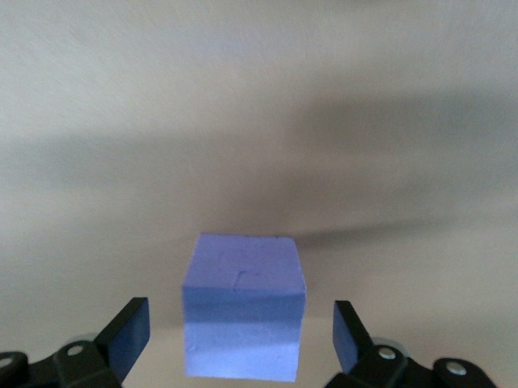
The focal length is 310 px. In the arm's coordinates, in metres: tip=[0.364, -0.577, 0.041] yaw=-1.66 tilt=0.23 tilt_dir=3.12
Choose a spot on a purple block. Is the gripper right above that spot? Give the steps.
Purple block: at (244, 287)
Going straight down, the gripper lands at: (241, 315)
Error right in the picture ≈ 0.003 m
Error up in the picture ≈ 0.025 m
Picture right, in the arm's axes = (cos(yaw), sin(yaw)) = (cos(-1.66), sin(-1.66)) = (-0.089, -0.996)
Picture up, in the arm's axes = (-sin(yaw), cos(yaw)) = (0.996, -0.089)
Move = error right · picture right + error up · picture up = 0.003 · (-0.089, -0.996) + 0.025 · (0.996, -0.089) = (0.025, -0.005) m
New position = tip + move = (0.364, -0.577) + (0.025, -0.005) = (0.389, -0.582) m
Distance to move = √(0.025² + (-0.005)²) = 0.025 m
Lined up (within 0.02 m)? 0.025 ≥ 0.02, so no
